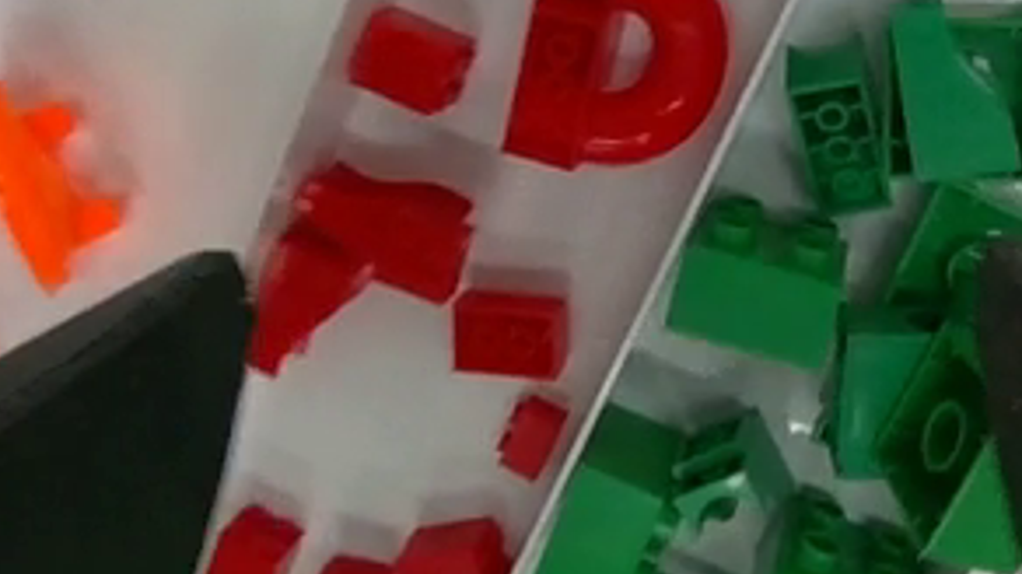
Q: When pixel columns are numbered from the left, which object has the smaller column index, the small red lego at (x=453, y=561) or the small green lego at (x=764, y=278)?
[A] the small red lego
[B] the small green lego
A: A
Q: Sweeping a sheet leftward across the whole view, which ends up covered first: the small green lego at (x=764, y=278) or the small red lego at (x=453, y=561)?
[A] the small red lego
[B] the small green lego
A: B
